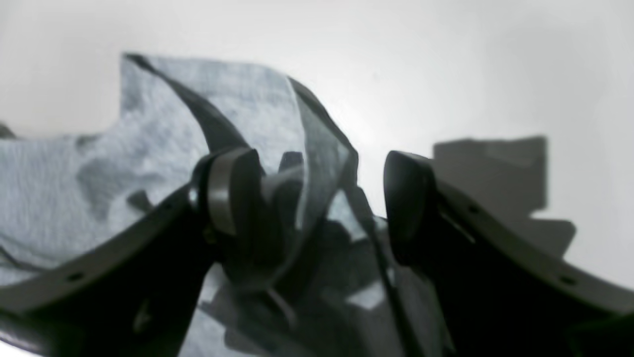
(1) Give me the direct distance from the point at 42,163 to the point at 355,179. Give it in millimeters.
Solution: 179 mm
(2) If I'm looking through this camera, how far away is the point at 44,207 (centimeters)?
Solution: 15.3 cm
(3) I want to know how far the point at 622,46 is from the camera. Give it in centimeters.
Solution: 10.0 cm
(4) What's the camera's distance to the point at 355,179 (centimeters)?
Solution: 12.0 cm
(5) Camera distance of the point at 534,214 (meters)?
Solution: 0.112 m
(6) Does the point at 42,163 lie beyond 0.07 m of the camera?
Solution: yes
